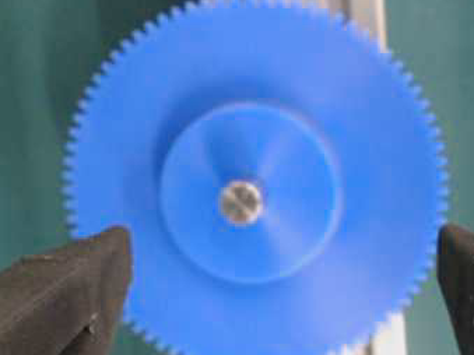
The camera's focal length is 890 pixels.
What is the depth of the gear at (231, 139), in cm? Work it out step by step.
True size ≈ 12.1 cm
Opposite edges: (155, 20), (361, 341)
Size in the image = √((361 - 155)² + (341 - 20)²) = 381 px
Depth = focal length · true size / size in the image = 890 · 12.1 / 381 = 28.3 cm
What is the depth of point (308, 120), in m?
0.275
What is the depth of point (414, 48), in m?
0.326
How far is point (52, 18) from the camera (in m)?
0.332
